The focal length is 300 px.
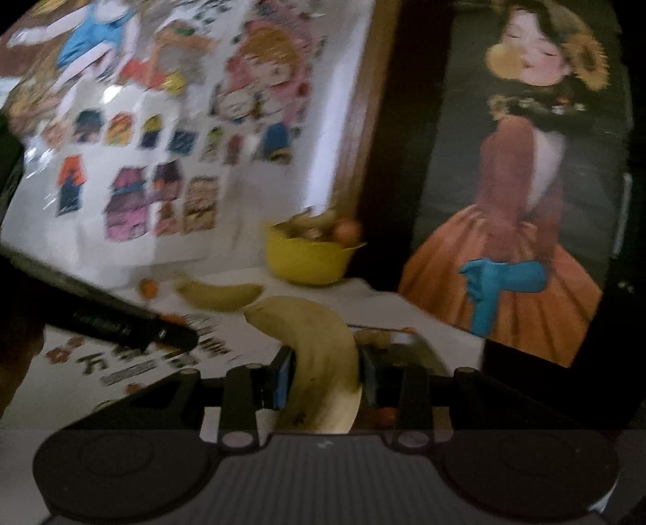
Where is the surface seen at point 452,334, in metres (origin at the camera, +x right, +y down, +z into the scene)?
(0.237, 0.102, 0.518)

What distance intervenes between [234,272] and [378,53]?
0.635 m

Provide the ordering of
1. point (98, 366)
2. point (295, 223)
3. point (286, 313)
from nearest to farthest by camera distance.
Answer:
point (286, 313), point (98, 366), point (295, 223)

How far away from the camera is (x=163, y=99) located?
1.124 ft

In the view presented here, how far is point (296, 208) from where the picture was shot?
0.736 meters

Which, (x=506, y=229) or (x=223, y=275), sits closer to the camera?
(x=223, y=275)

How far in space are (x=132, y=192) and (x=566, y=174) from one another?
3.202ft

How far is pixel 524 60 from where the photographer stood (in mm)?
554

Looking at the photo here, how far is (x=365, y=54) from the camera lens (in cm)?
59.7

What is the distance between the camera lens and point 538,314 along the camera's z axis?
2.220 feet

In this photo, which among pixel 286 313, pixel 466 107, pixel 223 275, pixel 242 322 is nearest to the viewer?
pixel 286 313

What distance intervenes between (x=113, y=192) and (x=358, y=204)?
0.532 m

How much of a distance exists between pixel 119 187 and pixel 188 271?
0.682 feet

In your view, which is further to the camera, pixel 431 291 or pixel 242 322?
pixel 431 291

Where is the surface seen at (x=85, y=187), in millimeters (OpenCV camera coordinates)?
(-331, -127, 298)

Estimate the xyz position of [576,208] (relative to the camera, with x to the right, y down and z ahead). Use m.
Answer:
(0.677, -0.192, 0.576)

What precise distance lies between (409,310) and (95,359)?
54.9 cm

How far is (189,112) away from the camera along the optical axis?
391mm

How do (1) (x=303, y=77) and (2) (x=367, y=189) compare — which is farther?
(2) (x=367, y=189)

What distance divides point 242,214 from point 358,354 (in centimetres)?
51.4

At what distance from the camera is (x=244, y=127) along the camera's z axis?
0.504 m

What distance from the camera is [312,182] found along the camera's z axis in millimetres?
739

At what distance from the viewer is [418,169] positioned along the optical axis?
2.629 feet
